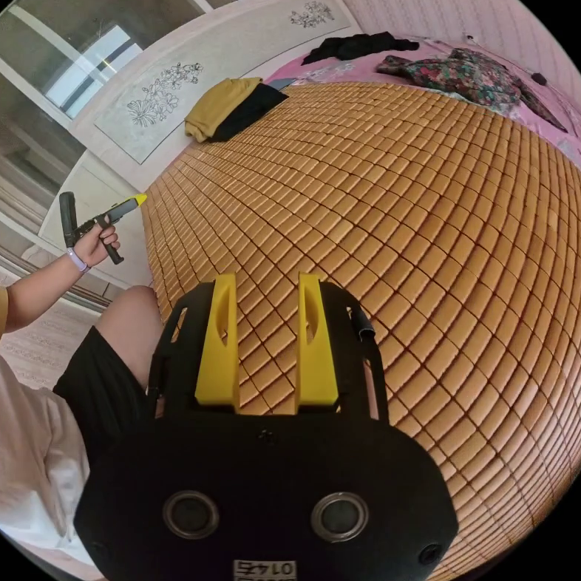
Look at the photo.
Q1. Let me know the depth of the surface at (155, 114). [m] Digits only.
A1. 0.581

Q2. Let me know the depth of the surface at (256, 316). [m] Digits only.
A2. 0.246

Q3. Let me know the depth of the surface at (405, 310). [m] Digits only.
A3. 0.189

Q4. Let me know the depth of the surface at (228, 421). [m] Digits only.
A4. 0.049

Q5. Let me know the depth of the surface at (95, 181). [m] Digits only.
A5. 0.682

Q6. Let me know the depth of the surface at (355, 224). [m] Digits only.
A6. 0.240

